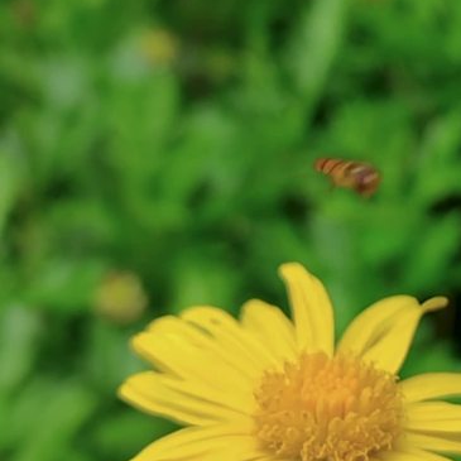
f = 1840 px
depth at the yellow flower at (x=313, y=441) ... 20.6 cm
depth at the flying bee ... 21.8 cm
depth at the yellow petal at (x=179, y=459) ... 19.9 cm
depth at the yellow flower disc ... 20.8 cm
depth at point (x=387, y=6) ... 41.8 cm
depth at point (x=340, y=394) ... 21.0 cm
